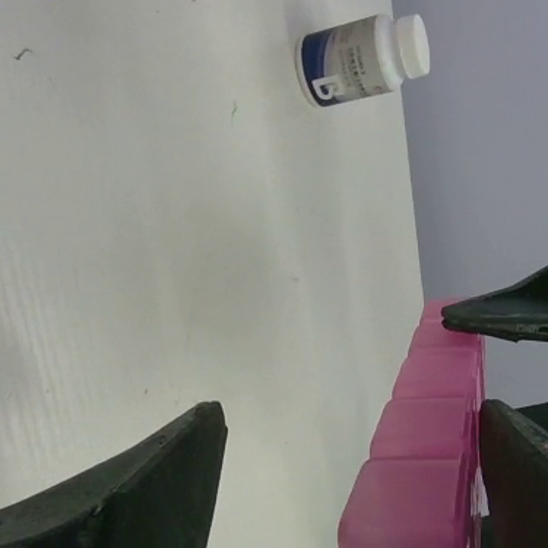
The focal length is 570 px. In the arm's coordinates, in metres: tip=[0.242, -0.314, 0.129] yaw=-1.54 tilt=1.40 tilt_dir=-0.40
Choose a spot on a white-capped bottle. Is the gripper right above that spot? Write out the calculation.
White-capped bottle: pixel (363, 59)
Going straight down, the gripper lands at: (22, 428)
Error right in the picture ~ 0.171 m
Error up in the picture ~ 0.257 m
Picture right, in the arm's axes = (cos(yaw), sin(yaw)) = (cos(-1.54), sin(-1.54)) = (0.031, -1.000)
Picture up, in the arm's axes = (-sin(yaw), cos(yaw)) = (1.000, 0.031)
Move = error right * picture right + error up * picture up = 0.171 * (0.031, -1.000) + 0.257 * (1.000, 0.031) = (0.262, -0.163) m
Goal = tip + move = (0.242, -0.314) + (0.262, -0.163) = (0.504, -0.477) m
Length of the move = sqrt(0.262**2 + (-0.163)**2) = 0.309 m
Lined up (within 0.02 m)? 0.309 >= 0.02, so no
